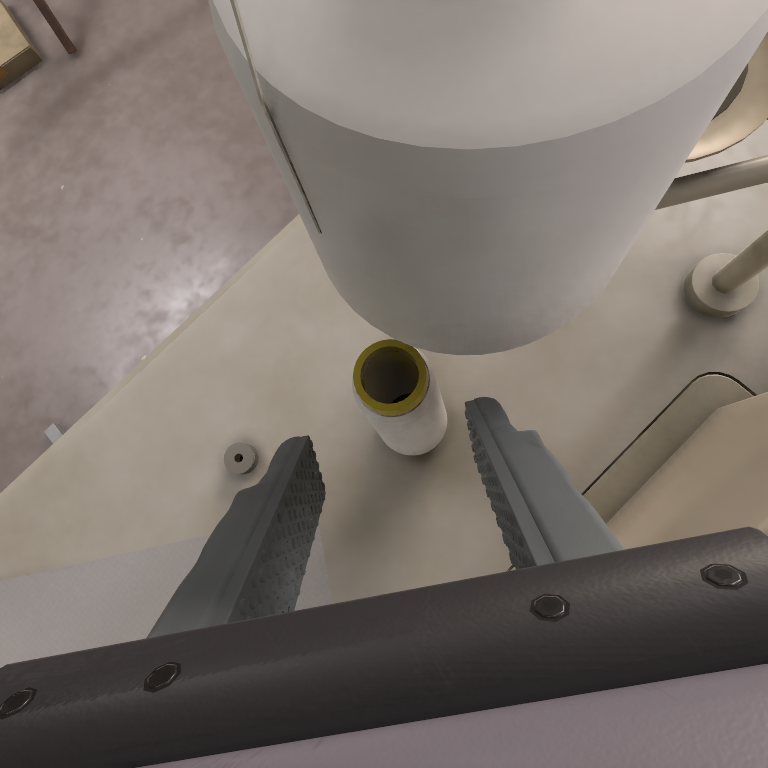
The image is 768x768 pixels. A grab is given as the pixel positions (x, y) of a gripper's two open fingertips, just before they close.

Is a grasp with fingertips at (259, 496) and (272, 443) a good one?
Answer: No

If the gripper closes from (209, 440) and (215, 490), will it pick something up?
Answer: No

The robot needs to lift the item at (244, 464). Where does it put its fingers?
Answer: [[235, 490], [250, 428]]

